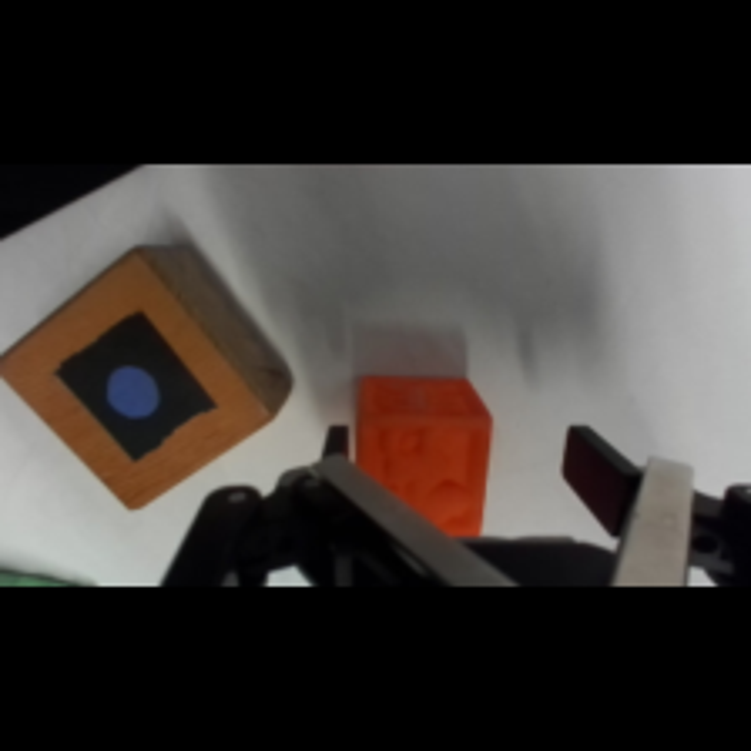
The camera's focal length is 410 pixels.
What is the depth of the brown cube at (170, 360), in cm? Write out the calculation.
Actual size ≈ 9.4 cm
Edge pixels: (67, 445), (236, 307)
Size in the image = √((236 − 67)² + (445 − 307)²) = 218 px
Depth = focal length × actual size ÷ size in the image = 410 × 9.4 ÷ 218 = 17.7 cm
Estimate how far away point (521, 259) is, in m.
0.186
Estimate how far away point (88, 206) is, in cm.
18.4
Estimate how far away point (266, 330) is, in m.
0.198
